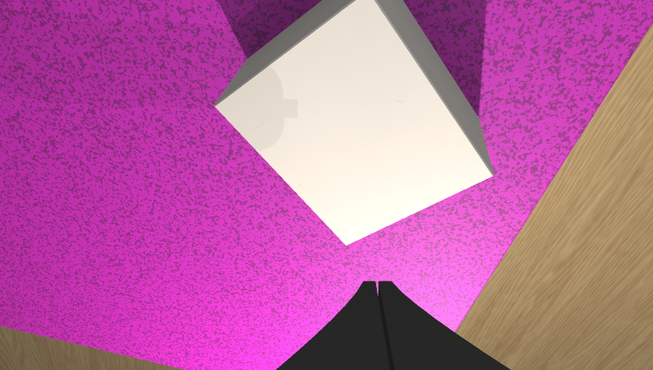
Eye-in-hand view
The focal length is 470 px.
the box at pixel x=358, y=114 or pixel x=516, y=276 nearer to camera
The box at pixel x=358, y=114
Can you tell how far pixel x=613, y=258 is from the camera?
144.9 centimetres
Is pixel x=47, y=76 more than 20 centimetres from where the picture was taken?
Yes
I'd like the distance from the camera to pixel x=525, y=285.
156.6 centimetres
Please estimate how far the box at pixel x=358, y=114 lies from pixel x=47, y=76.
24.7 centimetres
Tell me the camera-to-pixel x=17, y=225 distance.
45.2 centimetres
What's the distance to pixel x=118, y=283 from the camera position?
48.5 centimetres
